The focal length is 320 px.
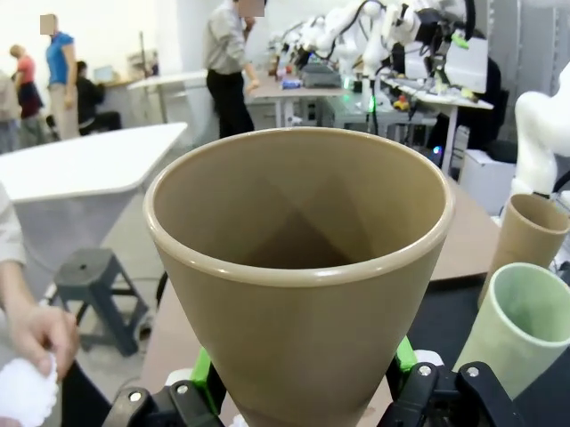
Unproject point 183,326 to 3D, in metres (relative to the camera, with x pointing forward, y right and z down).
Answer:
(0.377, -0.127, 0.134)

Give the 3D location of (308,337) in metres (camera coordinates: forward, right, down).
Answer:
(0.062, 0.005, 0.024)

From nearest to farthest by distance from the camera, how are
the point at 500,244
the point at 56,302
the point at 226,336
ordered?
the point at 226,336 < the point at 500,244 < the point at 56,302

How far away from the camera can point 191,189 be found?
0.101 metres

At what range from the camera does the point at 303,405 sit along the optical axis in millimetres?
85

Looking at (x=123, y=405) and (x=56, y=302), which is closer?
(x=123, y=405)

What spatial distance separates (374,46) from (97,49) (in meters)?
3.519

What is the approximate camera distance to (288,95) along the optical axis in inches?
67.37

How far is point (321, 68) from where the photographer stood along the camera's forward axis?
1958mm

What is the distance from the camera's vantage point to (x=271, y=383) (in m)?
0.078

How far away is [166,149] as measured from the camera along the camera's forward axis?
3.287 feet

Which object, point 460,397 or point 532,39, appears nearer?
point 460,397

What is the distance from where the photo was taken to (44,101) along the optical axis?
3.426 meters

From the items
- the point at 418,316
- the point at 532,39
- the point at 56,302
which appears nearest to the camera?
the point at 418,316

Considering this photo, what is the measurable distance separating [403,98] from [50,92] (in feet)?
9.372

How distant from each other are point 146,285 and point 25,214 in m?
1.972

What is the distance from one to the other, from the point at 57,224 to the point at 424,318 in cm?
281.1

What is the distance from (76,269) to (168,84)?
2678 millimetres

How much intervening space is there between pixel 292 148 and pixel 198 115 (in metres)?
3.667

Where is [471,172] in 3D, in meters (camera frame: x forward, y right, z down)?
(1.940, 1.271, -0.324)

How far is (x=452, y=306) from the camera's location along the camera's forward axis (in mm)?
382

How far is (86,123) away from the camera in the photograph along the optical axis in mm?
2894

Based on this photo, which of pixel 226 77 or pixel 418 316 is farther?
pixel 226 77
